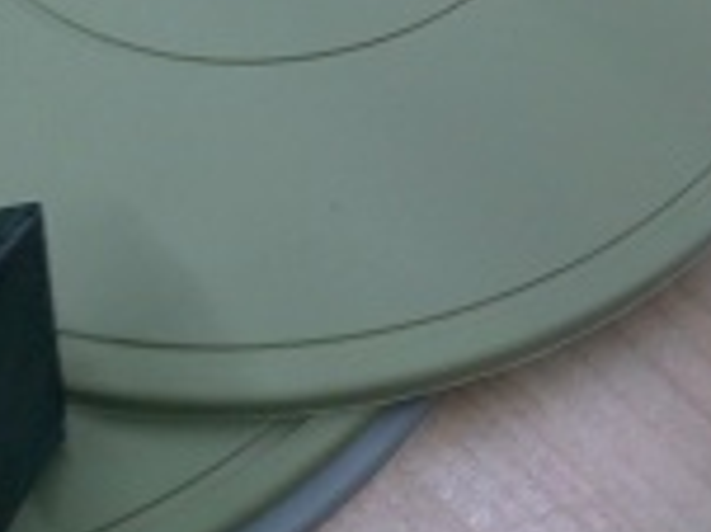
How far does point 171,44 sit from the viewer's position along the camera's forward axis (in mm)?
121

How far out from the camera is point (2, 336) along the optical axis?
7.9cm

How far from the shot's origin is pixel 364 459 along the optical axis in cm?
11.1

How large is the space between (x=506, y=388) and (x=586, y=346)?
11 millimetres

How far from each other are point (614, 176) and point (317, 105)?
3.5 centimetres

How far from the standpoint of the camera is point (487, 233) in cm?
11.2

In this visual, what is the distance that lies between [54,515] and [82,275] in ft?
0.080

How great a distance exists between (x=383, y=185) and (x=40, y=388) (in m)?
0.045

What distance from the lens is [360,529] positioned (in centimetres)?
11.0

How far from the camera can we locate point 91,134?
11.1cm

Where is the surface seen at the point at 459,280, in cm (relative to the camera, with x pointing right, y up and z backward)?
(1.1, -0.1, -11.0)

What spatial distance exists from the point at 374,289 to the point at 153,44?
1.59 inches

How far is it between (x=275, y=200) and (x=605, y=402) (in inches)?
1.71

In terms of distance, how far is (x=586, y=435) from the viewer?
0.114m

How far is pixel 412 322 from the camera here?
10.8 cm

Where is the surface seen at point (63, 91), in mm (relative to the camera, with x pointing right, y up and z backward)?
(-32, 19, -113)

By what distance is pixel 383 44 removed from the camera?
12.2cm

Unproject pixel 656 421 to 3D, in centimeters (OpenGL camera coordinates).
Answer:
(3.4, -1.7, -11.4)
